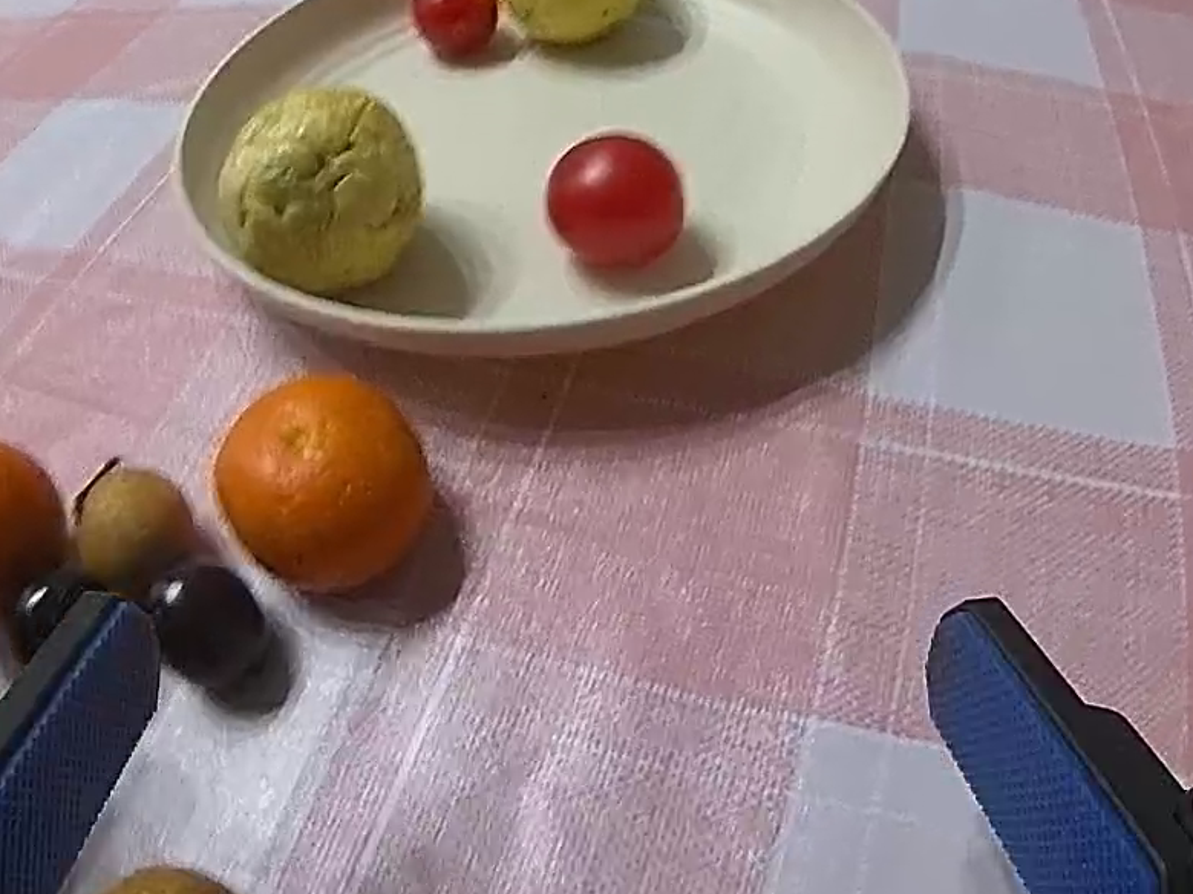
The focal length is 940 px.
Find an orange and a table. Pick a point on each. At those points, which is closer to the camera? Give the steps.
Orange: at (325, 482), depth ≈ 15.3 cm
Table: at (1190, 365), depth ≈ 18.0 cm
Compare the depths: 15.3 < 18.0
Closer to the camera: orange
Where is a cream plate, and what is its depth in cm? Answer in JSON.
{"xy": [823, 58], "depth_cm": 25.3}
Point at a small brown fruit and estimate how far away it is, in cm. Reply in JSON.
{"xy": [134, 528], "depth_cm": 15.8}
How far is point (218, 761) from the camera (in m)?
0.147
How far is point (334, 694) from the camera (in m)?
0.155
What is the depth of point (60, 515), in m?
0.165
